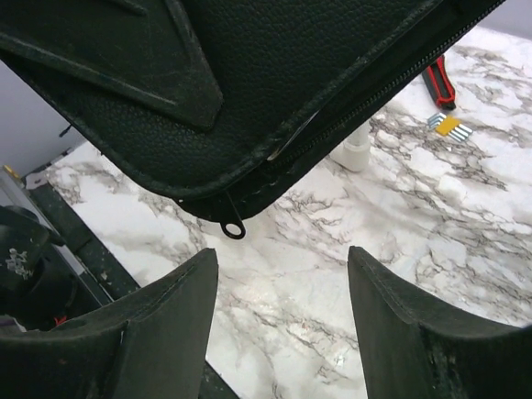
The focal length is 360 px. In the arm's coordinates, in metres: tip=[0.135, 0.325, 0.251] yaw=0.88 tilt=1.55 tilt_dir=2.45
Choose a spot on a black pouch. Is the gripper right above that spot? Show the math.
Black pouch: at (215, 92)
Spot straight below the gripper: (320, 388)
Offset right in the picture ≈ -0.011 m
Offset up in the picture ≈ 0.021 m
Picture right, in the arm's axes = (cos(yaw), sin(yaw)) = (cos(0.88), sin(0.88)) = (0.637, 0.771)
Picture up, in the arm's axes = (-sin(yaw), cos(yaw)) = (-0.771, 0.637)
Move = offset right · picture right + offset up · picture up = -0.011 · (0.637, 0.771) + 0.021 · (-0.771, 0.637) = (-0.023, 0.005) m
Target = tip + move = (0.135, 0.325) + (-0.023, 0.005) = (0.112, 0.330) m
Length of the move = √((-0.023)² + 0.005²) = 0.024 m
Lined up (within 0.02 m)? 0.024 ≥ 0.02, so no
